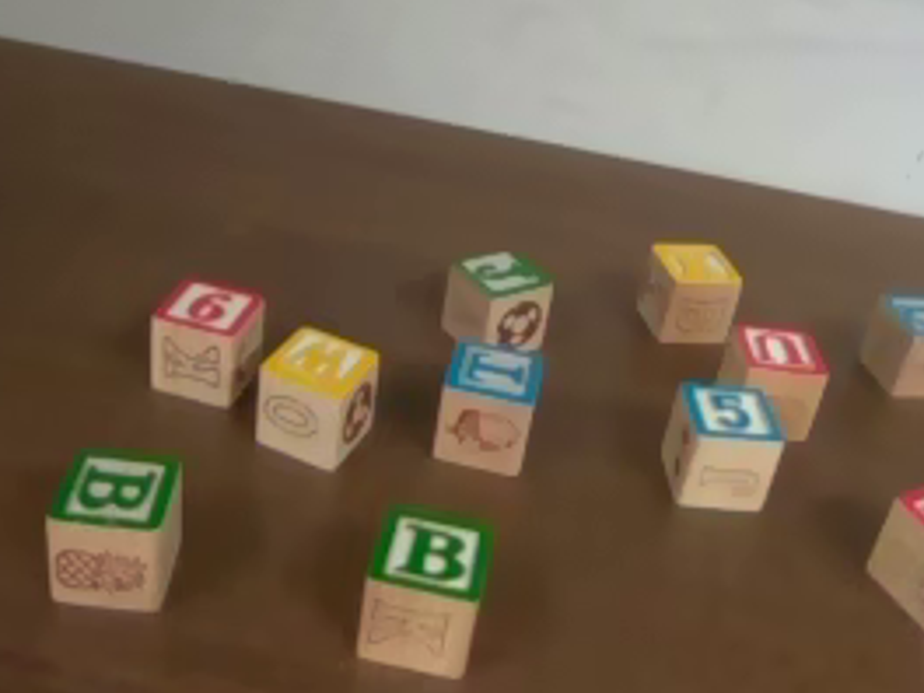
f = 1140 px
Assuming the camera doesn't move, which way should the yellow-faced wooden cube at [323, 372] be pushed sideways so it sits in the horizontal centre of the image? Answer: right
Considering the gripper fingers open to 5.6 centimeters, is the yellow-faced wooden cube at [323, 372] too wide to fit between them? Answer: No
